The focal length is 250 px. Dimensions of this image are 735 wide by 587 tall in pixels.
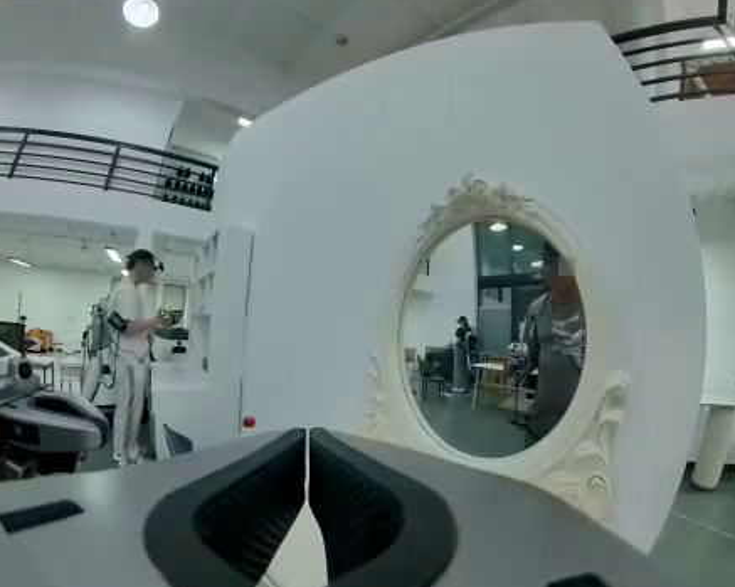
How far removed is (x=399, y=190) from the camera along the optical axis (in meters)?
0.779

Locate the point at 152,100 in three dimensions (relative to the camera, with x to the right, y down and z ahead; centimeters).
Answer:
(-342.4, -347.5, 283.9)

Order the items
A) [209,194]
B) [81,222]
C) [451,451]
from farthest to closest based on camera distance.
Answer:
[209,194], [81,222], [451,451]

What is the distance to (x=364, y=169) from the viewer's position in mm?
909

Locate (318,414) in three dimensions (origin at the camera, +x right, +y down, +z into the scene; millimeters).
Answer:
(-176, 469, 909)

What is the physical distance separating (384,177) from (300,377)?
852 millimetres

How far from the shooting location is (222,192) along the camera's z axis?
2767mm

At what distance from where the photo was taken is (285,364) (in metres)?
1.143

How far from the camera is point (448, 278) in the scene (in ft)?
2.171

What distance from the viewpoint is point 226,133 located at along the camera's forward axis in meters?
3.976

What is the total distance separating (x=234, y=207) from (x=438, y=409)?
96.44 inches

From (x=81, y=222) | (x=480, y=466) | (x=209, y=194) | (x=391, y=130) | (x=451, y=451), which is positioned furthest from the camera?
(x=209, y=194)

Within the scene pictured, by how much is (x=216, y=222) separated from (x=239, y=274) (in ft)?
5.701

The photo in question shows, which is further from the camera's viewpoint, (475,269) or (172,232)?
(172,232)

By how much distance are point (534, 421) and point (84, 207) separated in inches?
173.76

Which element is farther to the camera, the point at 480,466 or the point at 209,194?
the point at 209,194

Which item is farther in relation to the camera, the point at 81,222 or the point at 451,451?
the point at 81,222

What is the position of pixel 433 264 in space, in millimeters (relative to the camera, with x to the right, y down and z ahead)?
(176, -77, 694)

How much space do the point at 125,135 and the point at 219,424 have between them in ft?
14.790

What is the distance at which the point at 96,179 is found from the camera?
2.142 meters

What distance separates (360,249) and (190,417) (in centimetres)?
147.9

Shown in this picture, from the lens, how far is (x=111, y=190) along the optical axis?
2.253 meters

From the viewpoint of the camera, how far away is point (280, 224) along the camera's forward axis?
54.34 inches
